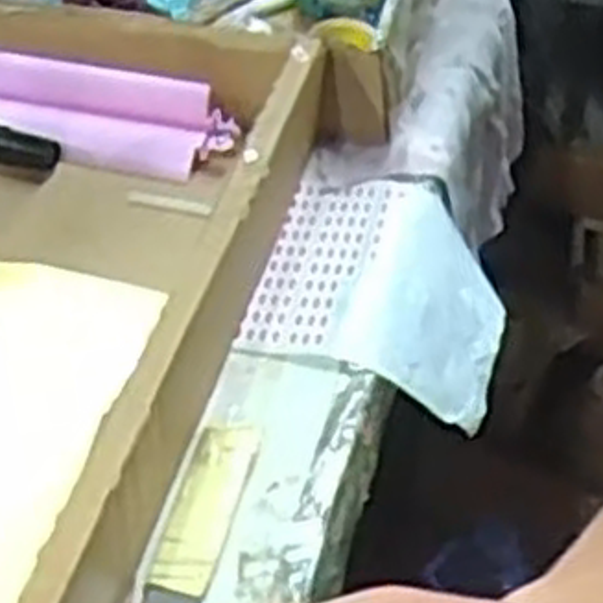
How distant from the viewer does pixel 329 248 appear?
0.530 meters

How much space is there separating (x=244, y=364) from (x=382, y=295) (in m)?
0.066

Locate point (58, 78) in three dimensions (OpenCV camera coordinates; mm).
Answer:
(-110, -101, 569)

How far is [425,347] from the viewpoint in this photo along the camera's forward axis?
502mm

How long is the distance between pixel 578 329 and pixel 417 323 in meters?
0.493

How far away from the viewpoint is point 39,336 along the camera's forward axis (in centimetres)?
49.0

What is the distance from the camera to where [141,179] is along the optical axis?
0.550 m

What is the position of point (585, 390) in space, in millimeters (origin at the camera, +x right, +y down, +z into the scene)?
(216, 66, 1027)

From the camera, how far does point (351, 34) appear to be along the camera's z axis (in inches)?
24.23

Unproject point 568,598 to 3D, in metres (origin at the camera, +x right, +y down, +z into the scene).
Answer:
(0.051, 0.056, 0.260)

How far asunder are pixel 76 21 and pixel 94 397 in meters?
0.180

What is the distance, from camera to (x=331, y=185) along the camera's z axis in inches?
21.97

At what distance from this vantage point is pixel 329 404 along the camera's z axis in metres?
0.471

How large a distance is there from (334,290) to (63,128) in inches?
5.82

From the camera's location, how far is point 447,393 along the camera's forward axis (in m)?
0.499

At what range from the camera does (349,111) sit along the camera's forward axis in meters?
0.590
